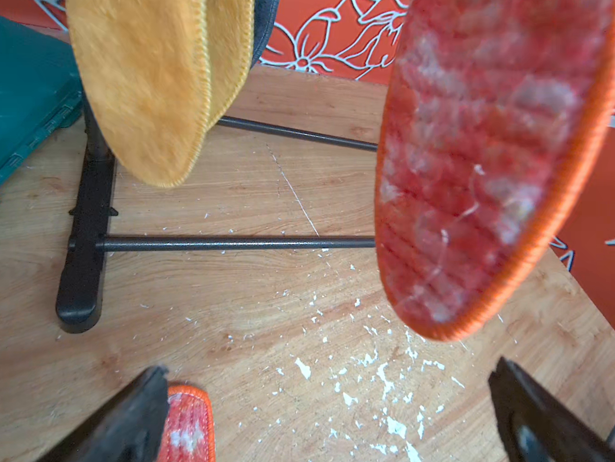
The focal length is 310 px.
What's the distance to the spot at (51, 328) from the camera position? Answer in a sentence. Seen from the camera, the spot at (51, 328) lies at a depth of 26.0 centimeters.
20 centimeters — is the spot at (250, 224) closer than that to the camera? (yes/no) No.
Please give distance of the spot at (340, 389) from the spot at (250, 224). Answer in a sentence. The estimated distance from the spot at (250, 224) to the spot at (340, 389) is 19.4 centimeters.
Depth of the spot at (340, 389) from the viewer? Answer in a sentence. The distance from the camera to the spot at (340, 389) is 32.6 centimeters.
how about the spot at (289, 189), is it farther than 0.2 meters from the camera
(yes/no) Yes.
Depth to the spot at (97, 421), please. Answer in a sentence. The camera is separated from the spot at (97, 421) by 7.7 centimeters.
